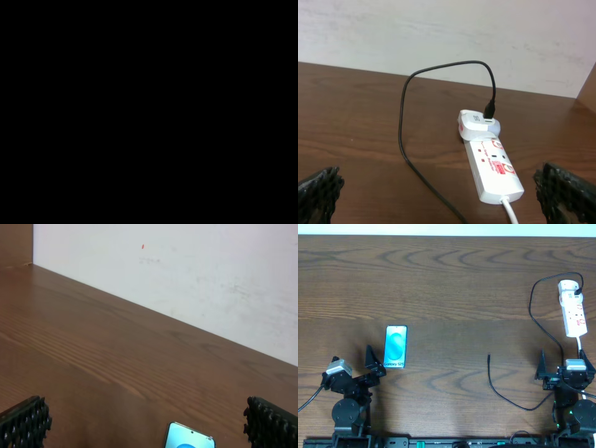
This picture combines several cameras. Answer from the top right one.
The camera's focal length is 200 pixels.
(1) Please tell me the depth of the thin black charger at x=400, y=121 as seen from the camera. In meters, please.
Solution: ~0.389 m
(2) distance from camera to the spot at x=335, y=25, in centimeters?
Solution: ~51.0 cm
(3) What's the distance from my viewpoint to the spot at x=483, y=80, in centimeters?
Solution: ~64.4 cm
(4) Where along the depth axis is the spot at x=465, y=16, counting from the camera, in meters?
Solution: ~0.540 m
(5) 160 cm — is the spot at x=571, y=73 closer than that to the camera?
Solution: Yes
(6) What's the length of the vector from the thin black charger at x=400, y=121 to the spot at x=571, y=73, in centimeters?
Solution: ~58.1 cm
